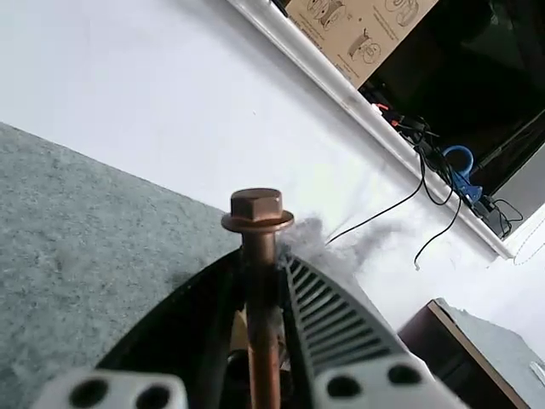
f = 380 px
What's farther from the viewpoint: the surface at (468, 195) or the copper bolt at (257, 247)? -> surface at (468, 195)
what's the real distance the copper bolt at (257, 247) to the surface at (468, 195)
In centimetres, please. Leave out the unit. -> 90.1
camera to the surface at (122, 117) distance pls
In centimetres, please. Leave out the unit. -> 43.5
Please tell me the depth of the surface at (255, 61) as seen from the camera. In centimetres, please. Leave out the unit. -> 46.9
What's the camera's distance to the surface at (65, 48) in centimetres? Leave out the unit. -> 37.0
Looking at this photo, is the surface at (375, 392) or the surface at (445, 237) farther from where the picture was taken? -> surface at (445, 237)
